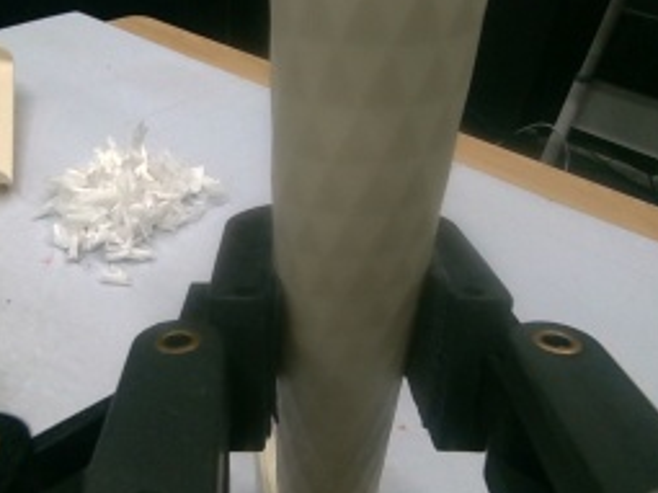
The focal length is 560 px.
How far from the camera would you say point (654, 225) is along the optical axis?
47.5cm

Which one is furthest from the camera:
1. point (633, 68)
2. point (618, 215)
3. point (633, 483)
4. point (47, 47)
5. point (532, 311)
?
point (633, 68)

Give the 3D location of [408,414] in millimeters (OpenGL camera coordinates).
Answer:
(38, -82, -278)

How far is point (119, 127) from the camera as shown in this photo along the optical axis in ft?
1.505

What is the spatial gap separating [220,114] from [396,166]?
45.9 centimetres

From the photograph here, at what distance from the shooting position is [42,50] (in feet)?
1.854

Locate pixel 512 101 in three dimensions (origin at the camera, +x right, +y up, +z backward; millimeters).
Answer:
(565, 450, -1774)

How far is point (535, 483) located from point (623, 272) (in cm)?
36.6

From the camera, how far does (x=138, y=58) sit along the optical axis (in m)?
0.580

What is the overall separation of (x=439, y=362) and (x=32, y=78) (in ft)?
1.817

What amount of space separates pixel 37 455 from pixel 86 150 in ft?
1.337

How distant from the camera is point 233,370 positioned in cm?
7.8

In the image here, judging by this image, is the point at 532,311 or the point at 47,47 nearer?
the point at 532,311

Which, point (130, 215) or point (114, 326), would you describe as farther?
point (130, 215)

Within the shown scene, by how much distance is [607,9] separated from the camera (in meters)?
1.483

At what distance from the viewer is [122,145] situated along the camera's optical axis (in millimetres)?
437

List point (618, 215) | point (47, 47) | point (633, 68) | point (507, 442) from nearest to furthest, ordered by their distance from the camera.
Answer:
point (507, 442) → point (618, 215) → point (47, 47) → point (633, 68)

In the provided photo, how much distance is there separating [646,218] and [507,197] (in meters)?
0.130

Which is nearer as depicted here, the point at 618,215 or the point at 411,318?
the point at 411,318

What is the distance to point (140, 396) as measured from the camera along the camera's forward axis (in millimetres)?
60

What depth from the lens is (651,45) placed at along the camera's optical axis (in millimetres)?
1451

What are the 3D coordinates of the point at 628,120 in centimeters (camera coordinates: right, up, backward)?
(80.8, 34.4, -156.5)

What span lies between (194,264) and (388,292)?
10.83 inches
